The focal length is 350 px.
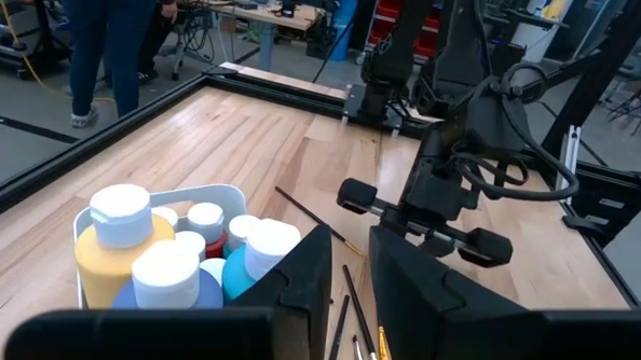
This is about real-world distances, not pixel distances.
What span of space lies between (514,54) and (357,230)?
3.886m

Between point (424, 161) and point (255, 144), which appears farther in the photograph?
point (255, 144)

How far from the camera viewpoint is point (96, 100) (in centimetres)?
238.0

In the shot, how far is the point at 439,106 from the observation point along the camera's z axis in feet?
1.293

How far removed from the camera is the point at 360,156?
2.024ft

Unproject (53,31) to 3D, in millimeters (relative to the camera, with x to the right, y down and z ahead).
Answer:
(-1954, -1085, 2532)

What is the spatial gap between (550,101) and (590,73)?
14.227 ft

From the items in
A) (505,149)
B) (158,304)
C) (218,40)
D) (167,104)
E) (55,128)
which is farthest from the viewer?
(218,40)

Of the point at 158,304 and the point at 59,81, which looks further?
the point at 59,81

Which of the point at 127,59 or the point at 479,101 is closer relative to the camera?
the point at 479,101

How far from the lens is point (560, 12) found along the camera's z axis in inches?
123.16

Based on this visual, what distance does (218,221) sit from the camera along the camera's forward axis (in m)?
0.269

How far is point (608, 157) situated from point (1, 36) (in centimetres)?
490.0

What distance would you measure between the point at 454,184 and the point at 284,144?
336 mm

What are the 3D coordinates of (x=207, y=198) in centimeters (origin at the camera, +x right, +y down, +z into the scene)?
(-10.9, 1.8, 33.8)

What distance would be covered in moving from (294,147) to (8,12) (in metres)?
2.636

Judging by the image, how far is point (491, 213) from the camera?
1.790ft

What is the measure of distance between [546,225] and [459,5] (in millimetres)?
368

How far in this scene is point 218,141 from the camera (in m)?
0.570

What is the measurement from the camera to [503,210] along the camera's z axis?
558mm

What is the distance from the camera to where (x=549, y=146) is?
68.8 centimetres

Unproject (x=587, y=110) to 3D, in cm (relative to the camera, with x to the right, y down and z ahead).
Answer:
(49.3, -12.9, 64.0)

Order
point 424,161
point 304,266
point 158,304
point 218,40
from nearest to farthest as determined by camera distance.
1. point 304,266
2. point 158,304
3. point 424,161
4. point 218,40
